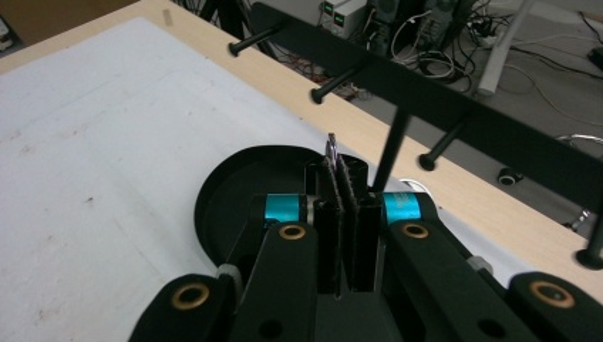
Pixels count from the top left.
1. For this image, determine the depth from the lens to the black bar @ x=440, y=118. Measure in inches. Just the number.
6.6
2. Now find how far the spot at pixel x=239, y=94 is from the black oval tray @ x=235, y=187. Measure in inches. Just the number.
6.1
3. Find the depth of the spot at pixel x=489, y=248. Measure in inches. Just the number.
12.1
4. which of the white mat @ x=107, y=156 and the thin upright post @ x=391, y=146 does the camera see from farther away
white mat
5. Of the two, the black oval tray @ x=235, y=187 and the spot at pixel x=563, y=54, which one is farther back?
spot at pixel x=563, y=54
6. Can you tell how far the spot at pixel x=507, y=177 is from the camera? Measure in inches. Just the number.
49.6
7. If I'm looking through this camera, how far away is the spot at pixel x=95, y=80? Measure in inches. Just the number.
17.6
